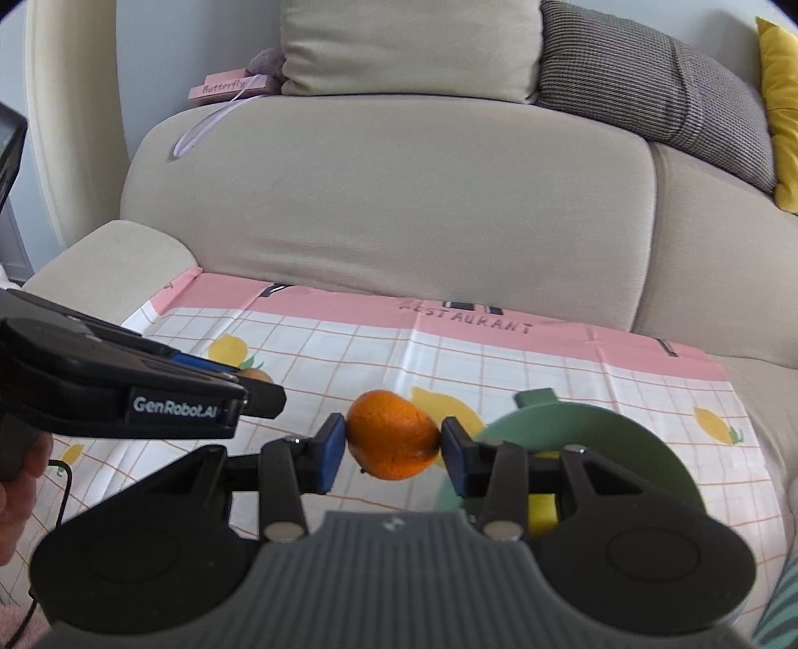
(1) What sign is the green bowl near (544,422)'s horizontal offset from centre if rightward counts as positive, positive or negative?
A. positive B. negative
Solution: A.
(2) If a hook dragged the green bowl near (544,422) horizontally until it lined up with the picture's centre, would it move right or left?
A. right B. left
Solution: B.
